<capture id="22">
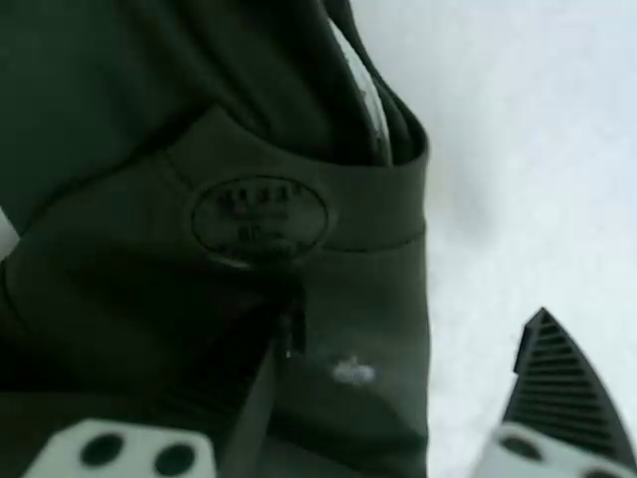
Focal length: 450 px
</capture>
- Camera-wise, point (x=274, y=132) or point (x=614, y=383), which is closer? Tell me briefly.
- Closer: point (x=274, y=132)
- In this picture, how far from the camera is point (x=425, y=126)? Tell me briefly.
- Approximately 130 millimeters.
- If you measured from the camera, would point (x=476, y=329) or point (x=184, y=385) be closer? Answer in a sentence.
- Point (x=184, y=385) is closest.
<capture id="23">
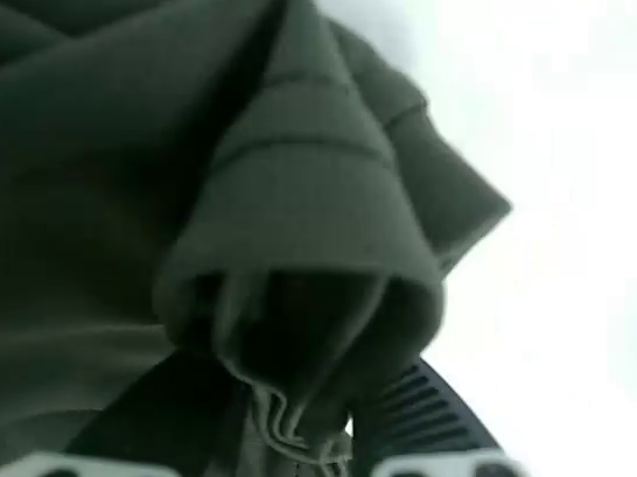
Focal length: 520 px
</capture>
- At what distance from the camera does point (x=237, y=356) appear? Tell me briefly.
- About 106 millimeters from the camera.
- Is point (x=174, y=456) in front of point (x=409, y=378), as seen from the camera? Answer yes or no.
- Yes.
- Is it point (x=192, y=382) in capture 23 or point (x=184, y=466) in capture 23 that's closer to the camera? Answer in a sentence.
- Point (x=184, y=466) in capture 23 is nearer the lens.
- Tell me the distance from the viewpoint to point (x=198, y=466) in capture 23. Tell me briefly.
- About 79 millimeters.
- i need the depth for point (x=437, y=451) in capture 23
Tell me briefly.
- 84 millimeters.
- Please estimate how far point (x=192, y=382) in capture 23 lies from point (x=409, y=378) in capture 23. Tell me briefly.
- Close to 42 millimeters.
